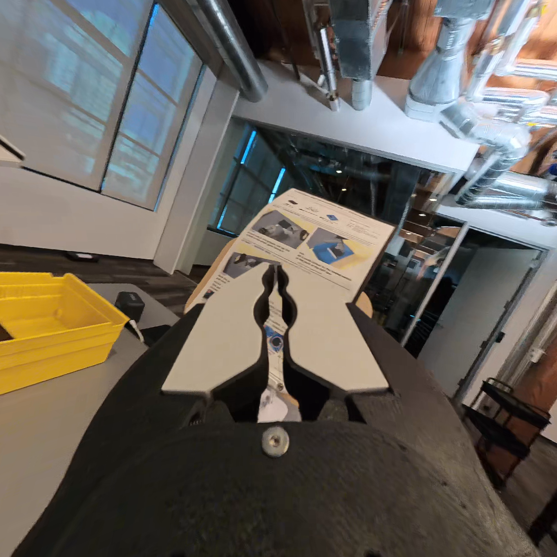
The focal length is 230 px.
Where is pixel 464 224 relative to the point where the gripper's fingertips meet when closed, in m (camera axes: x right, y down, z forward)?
(2.642, -0.757, 3.170)

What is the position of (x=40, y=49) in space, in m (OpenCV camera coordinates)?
(-1.921, -1.853, 1.888)

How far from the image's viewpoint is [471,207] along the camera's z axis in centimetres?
293.7

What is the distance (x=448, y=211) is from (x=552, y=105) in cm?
150.5

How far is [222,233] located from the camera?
474.4cm

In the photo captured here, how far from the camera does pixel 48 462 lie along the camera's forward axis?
287 mm

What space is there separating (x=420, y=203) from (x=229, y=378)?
5.287 metres

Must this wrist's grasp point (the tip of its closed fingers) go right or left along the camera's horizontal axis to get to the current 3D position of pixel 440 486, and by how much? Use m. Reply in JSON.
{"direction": "right", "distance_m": 0.032}

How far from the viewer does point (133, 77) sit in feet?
8.176

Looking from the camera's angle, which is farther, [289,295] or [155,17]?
[155,17]

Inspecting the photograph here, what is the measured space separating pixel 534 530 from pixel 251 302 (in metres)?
2.167

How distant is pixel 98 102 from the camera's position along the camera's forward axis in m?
2.336

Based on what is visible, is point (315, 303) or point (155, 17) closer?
point (315, 303)

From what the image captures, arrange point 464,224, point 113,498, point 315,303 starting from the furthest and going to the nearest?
point 464,224 > point 315,303 > point 113,498

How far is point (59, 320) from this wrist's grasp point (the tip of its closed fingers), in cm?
61.5

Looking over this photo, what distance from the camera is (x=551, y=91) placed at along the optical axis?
6.404ft

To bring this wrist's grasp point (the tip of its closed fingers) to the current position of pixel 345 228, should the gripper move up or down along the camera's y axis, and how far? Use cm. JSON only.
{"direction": "up", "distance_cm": 10.5}

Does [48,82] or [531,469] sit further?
[531,469]

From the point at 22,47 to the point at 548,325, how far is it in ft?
21.244

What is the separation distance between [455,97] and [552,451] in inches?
182.21

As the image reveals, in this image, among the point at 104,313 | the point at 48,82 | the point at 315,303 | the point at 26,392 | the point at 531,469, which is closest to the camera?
the point at 315,303

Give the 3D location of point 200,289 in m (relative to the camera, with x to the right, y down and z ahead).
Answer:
(-0.171, 0.023, 0.511)

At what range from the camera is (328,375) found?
0.068m

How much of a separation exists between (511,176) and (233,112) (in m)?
3.482

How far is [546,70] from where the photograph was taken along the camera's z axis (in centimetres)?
178.6

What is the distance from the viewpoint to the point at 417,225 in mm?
4434

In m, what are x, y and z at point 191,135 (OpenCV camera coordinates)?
(-1.203, -1.987, 3.236)
